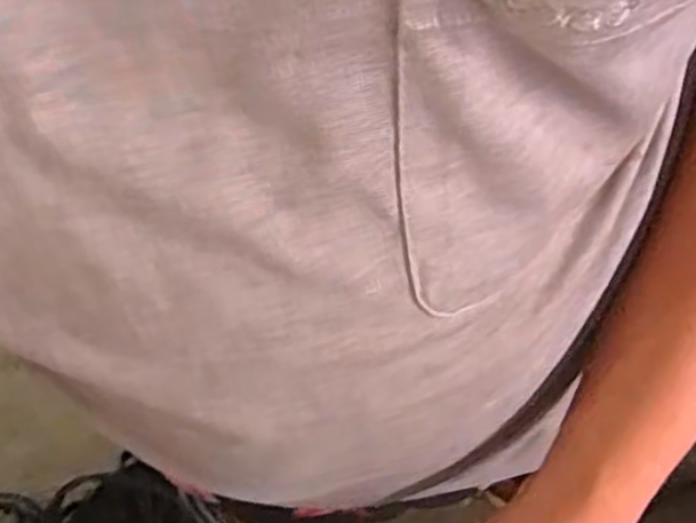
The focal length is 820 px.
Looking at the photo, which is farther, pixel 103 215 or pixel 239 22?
pixel 103 215

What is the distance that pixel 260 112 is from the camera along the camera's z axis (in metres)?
0.182

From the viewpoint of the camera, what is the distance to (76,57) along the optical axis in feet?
0.573

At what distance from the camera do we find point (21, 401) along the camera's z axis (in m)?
1.459

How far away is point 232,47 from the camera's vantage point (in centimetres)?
17.0

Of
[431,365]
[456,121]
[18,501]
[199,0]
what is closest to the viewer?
[199,0]

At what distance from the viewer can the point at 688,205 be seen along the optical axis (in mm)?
291

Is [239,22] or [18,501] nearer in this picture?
[239,22]

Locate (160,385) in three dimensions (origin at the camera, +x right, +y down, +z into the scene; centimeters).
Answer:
(-5.3, 3.7, 24.5)

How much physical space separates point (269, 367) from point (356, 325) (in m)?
0.029

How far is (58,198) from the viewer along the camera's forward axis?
20.2 cm

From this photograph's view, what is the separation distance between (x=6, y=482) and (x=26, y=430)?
88mm

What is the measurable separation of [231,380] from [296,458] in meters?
0.051

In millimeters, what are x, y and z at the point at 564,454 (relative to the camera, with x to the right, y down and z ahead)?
(84, 74, 302)

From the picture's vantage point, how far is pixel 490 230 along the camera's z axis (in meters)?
0.224

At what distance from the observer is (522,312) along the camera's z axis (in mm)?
265

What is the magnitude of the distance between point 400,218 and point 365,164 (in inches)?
0.86

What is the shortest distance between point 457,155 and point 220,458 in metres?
0.141

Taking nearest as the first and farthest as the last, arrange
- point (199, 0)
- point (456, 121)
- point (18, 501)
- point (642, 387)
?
point (199, 0), point (456, 121), point (642, 387), point (18, 501)

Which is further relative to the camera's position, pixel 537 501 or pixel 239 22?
pixel 537 501

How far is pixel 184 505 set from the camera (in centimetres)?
123.4

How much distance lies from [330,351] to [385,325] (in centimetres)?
1.8

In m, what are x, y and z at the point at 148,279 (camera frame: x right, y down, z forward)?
(-0.049, 0.005, 0.217)
